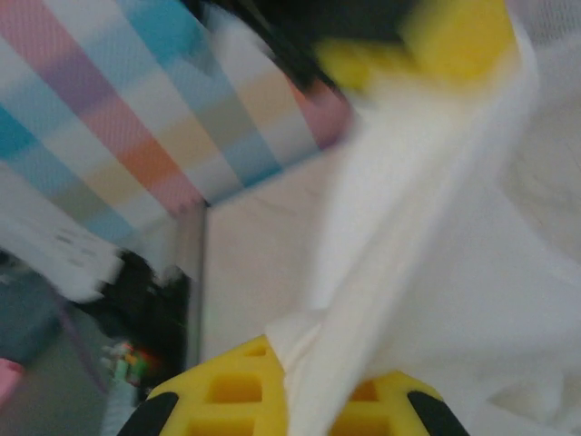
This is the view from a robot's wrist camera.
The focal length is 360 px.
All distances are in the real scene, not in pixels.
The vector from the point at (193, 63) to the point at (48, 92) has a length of 9 inches.
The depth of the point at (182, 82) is 23 inches.
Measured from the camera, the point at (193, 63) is 23 inches away.
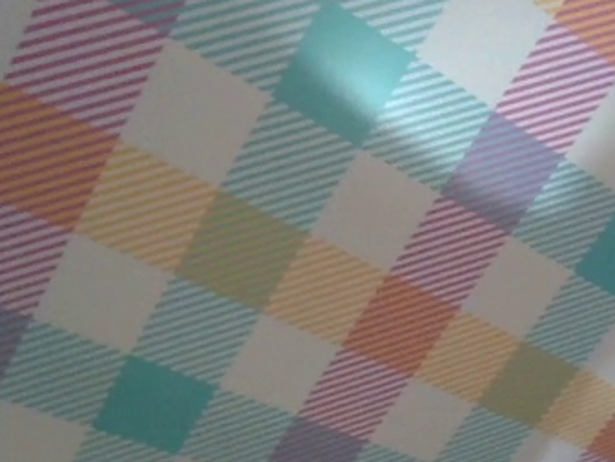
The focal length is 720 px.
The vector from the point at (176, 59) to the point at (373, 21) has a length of 6 inches.
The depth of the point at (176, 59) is 23 inches.
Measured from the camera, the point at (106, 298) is 25 inches away.
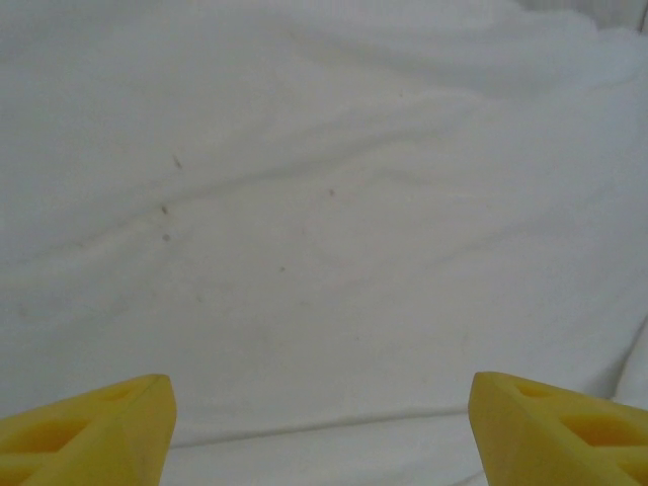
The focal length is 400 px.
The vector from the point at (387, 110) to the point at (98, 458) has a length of 8 inches.
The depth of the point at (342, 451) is 9 inches.
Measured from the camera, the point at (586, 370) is 12 inches away.
